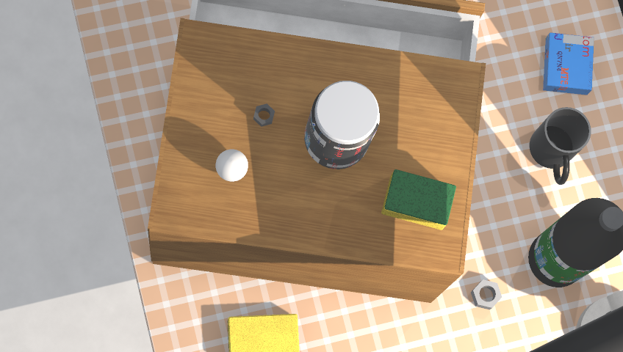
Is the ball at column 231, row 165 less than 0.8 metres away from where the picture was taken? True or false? false
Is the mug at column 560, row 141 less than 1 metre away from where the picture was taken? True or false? false
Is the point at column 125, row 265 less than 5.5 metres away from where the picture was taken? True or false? true
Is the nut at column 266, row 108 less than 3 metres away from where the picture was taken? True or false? true
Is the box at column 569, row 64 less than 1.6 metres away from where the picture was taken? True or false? false
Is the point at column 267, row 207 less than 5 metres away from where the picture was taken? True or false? true
